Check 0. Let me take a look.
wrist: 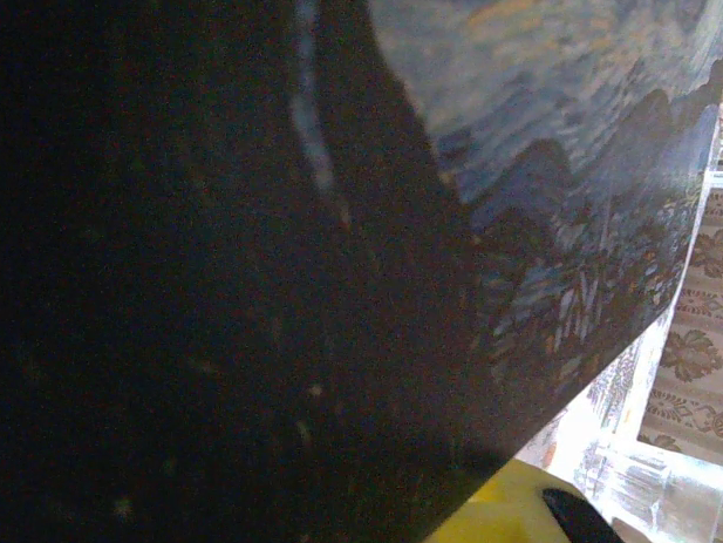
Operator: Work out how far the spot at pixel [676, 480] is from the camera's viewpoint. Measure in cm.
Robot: 37 cm.
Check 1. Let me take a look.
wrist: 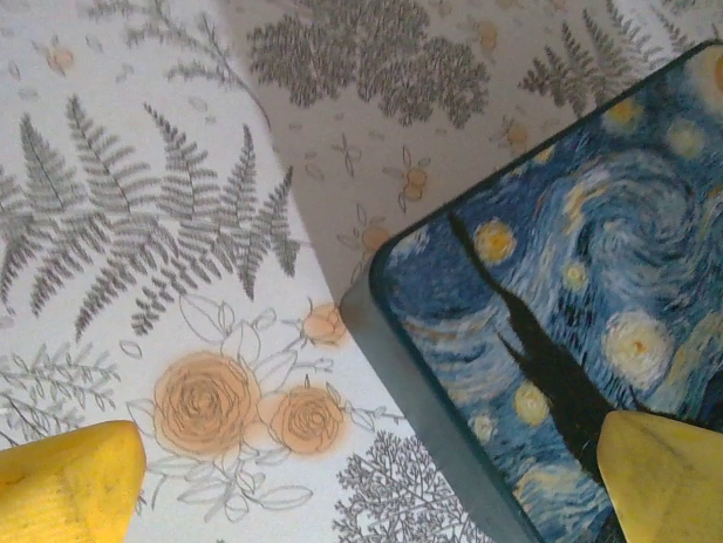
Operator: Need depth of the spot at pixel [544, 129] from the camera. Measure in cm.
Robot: 24 cm.
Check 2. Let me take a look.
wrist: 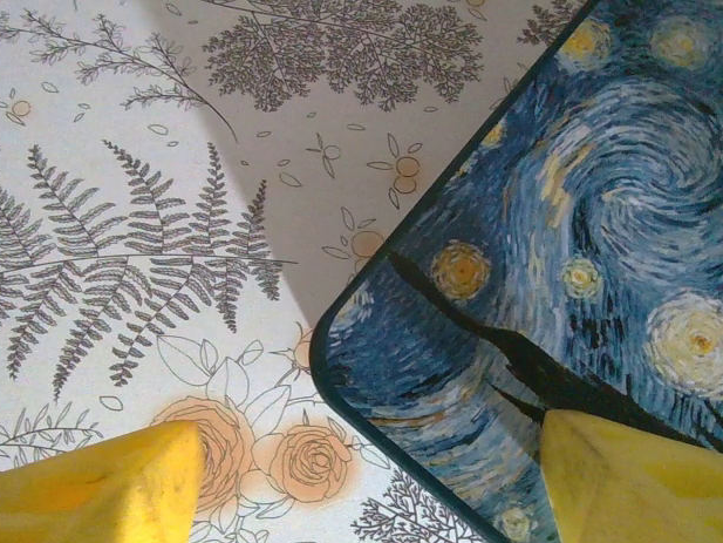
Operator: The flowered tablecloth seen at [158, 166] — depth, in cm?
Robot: 19 cm.
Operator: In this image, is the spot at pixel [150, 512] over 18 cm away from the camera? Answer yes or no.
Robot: No.
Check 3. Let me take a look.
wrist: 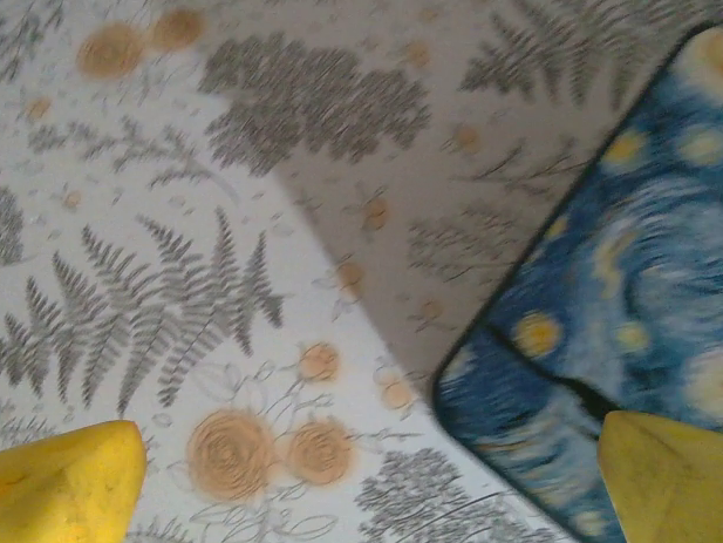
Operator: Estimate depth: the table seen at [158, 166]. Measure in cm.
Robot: 25 cm.
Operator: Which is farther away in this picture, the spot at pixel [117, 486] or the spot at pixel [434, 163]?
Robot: The spot at pixel [434, 163].
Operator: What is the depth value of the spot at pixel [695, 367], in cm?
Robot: 13 cm.
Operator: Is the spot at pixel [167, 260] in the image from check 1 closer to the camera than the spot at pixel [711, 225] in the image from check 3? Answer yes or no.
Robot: No.
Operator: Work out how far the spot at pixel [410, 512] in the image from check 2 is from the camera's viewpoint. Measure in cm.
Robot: 16 cm.
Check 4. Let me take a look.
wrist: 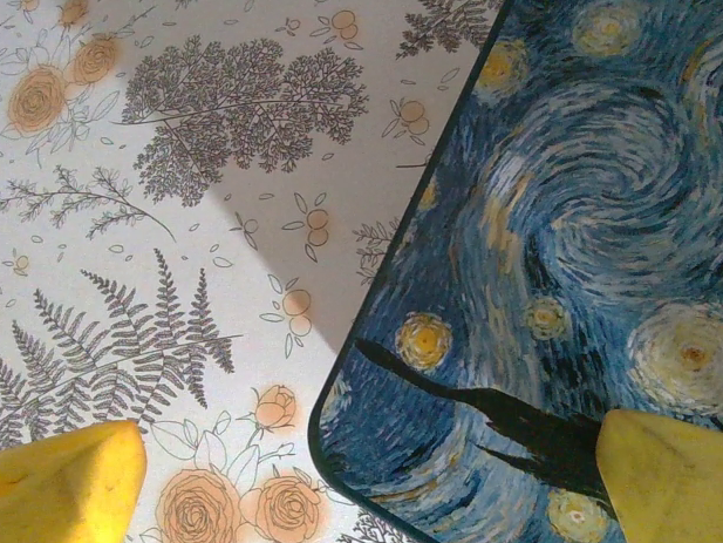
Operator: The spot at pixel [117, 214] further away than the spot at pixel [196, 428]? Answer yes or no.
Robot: Yes.
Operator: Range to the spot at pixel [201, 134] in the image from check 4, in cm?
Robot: 22 cm.
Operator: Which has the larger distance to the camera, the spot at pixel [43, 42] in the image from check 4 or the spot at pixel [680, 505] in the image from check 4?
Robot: The spot at pixel [43, 42] in the image from check 4.
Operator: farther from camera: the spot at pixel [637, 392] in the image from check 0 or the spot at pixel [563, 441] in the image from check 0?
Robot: The spot at pixel [637, 392] in the image from check 0.
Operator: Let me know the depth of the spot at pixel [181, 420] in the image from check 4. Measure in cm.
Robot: 20 cm.
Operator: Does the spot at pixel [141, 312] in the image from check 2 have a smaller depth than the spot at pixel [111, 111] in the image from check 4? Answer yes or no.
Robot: Yes.
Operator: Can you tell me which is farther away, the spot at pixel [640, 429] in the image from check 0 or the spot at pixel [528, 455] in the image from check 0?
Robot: The spot at pixel [640, 429] in the image from check 0.
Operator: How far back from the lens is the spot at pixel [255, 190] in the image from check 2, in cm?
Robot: 18 cm.
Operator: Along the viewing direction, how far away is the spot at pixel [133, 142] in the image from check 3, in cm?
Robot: 25 cm.
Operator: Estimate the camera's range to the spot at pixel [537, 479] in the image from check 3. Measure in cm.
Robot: 13 cm.
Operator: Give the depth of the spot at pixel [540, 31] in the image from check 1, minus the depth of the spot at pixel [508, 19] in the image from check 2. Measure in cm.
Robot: 4 cm.
